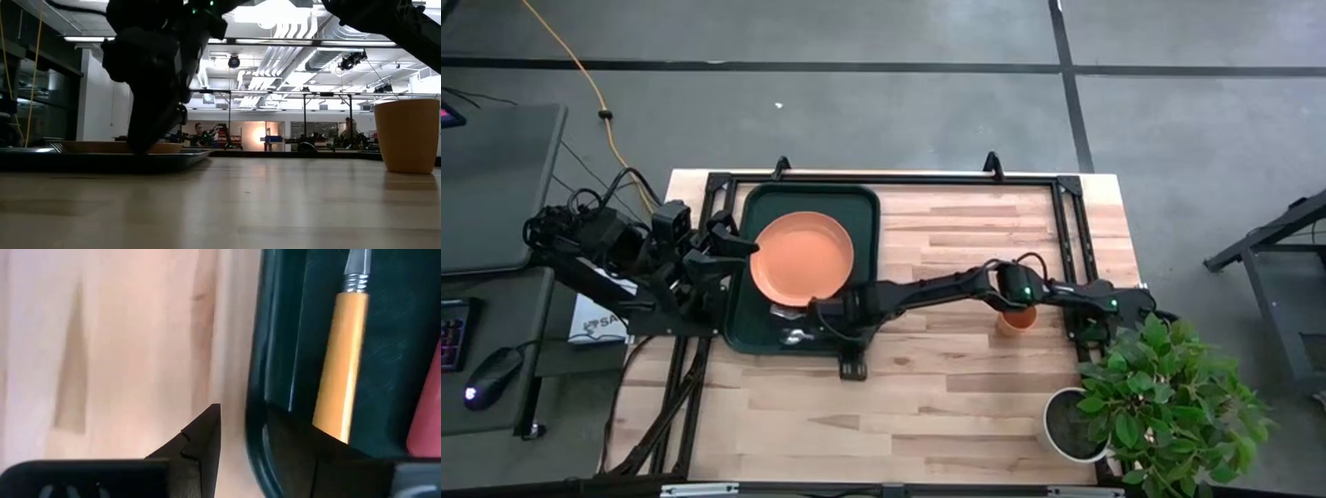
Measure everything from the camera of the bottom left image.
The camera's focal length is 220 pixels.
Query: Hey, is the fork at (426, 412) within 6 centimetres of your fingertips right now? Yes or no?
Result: no
